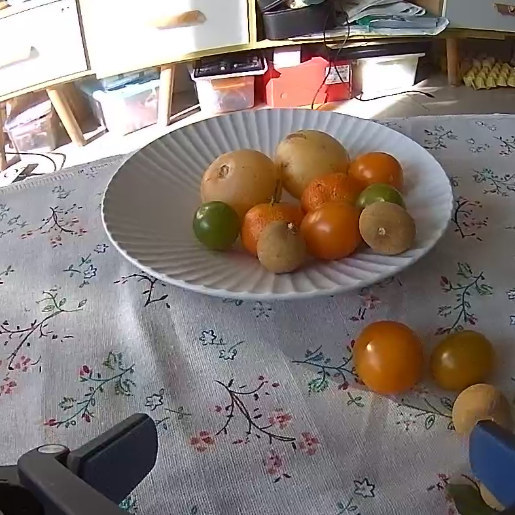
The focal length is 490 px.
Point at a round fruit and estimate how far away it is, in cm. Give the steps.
Location: (388, 350)
Opposite edges: (387, 320), (387, 394)
Size in the image = 394 − 320 = 74 px
Real size ≈ 3.2 cm
Depth = focal length × real size ÷ size in the image = 490 × 3.2 ÷ 74 = 21.2 cm
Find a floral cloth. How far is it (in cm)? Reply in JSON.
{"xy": [21, 335], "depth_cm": 22.9}
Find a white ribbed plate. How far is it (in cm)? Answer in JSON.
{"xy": [152, 196], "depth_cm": 28.0}
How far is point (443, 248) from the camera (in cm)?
27.8
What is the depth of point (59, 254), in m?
0.273
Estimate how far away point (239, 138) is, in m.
0.332
